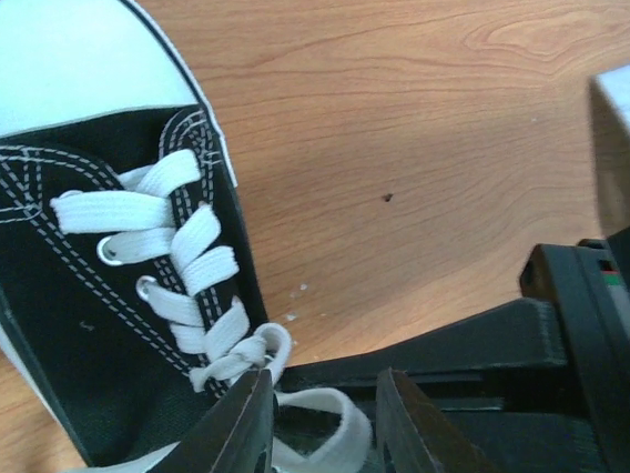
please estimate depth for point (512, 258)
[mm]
282 millimeters
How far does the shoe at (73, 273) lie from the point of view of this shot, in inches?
5.0 inches
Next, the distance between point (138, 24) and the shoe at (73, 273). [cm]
8.1 centimeters
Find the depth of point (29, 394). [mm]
145 millimeters
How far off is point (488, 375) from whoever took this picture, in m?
0.097 meters
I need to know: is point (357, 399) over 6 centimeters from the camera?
Yes
